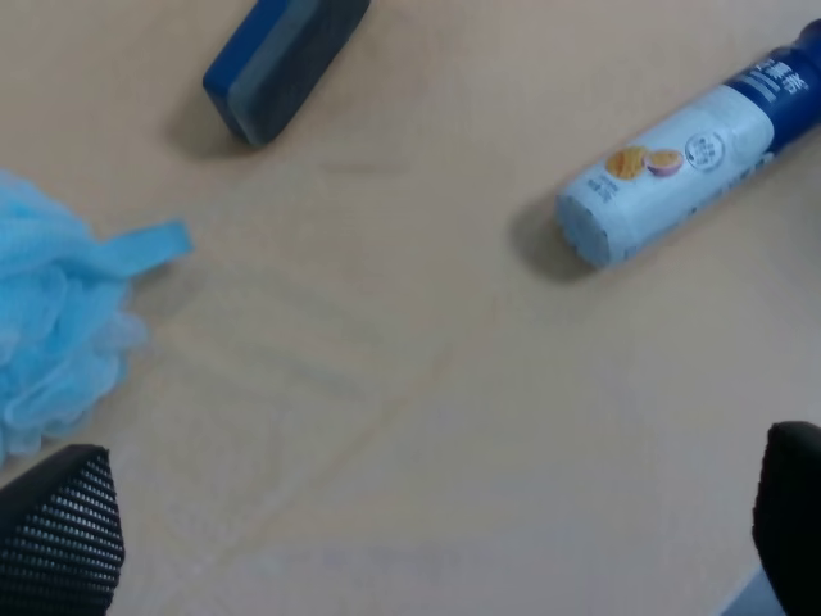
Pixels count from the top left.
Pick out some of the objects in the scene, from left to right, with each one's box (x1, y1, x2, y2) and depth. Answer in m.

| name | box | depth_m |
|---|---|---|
| blue mesh bath sponge | [0, 171, 192, 462] | 0.327 |
| blue whiteboard eraser | [203, 0, 369, 146] | 0.376 |

